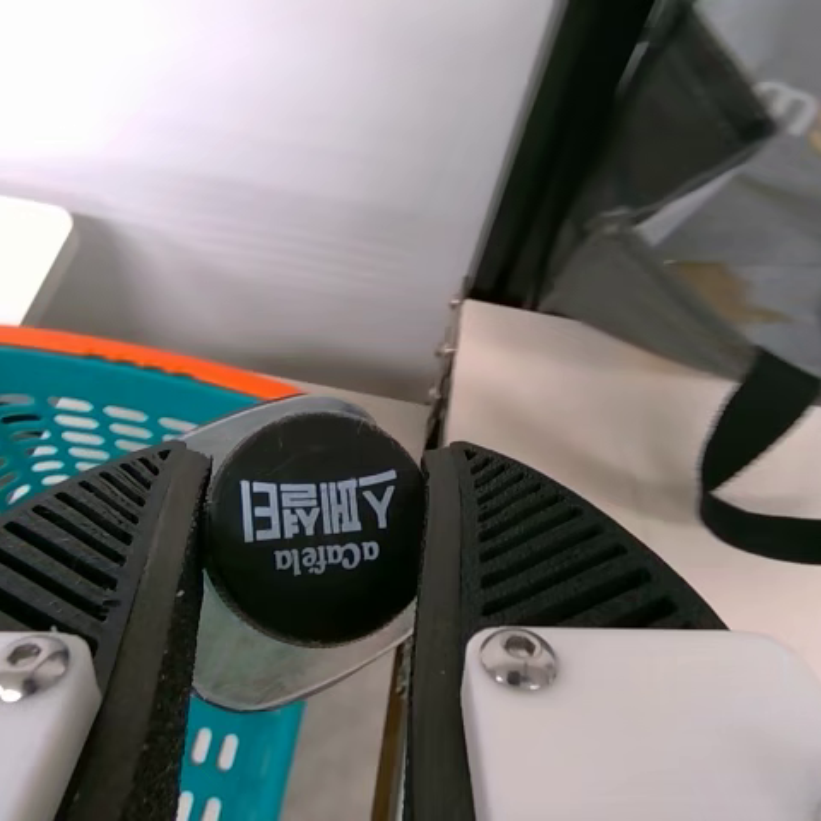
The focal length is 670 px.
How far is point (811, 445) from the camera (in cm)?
43.2
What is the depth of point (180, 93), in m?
0.574
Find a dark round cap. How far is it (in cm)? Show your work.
Pixel: (315, 503)
Opposite edges: (314, 413), (314, 643)
Span in pixels = 643 - 413 = 230 px
Real span ~ 3.9 cm
Depth = focal length * real span / span in pixels = 670 * 3.9 / 230 = 11.4 cm
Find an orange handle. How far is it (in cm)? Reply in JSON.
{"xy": [257, 385], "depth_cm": 37.2}
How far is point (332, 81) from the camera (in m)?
0.543
